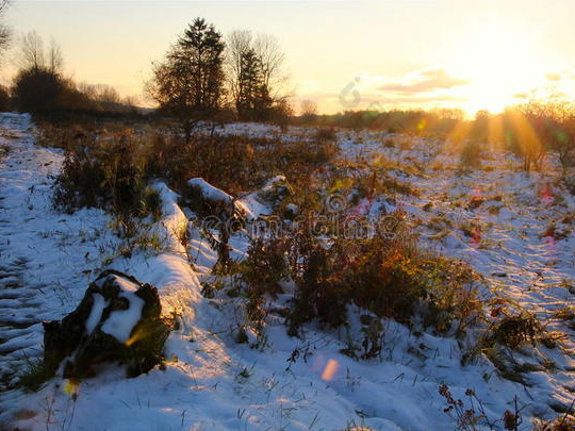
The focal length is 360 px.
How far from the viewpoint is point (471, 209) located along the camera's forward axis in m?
9.37

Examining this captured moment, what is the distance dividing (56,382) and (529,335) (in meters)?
4.19

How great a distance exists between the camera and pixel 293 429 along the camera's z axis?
1.97 m

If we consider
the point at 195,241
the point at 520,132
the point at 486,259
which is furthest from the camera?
the point at 520,132

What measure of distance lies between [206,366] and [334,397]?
0.93m

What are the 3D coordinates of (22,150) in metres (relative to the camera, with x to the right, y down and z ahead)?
(-9.11, -2.24, 12.18)

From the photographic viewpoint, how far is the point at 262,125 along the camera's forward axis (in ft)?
85.8

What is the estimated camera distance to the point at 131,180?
630 cm

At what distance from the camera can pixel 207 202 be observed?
6.31 m

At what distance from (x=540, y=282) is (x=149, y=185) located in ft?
22.7

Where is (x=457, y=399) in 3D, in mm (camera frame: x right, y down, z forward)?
(1315, 1427, 2774)

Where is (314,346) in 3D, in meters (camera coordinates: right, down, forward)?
(0.23, 1.13, 3.09)

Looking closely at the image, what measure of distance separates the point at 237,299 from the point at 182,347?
94 cm

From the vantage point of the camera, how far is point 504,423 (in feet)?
8.48

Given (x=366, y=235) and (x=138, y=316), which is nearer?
(x=138, y=316)

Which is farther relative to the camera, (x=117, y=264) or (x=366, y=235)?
(x=366, y=235)

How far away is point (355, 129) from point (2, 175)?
67.8 ft

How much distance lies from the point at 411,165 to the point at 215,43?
28749mm

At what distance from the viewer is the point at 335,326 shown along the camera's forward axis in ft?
11.5

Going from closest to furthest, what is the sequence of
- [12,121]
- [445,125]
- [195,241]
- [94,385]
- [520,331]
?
[94,385] < [520,331] < [195,241] < [12,121] < [445,125]

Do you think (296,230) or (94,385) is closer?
(94,385)

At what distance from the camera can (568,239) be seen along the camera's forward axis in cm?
734

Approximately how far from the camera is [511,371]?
334cm
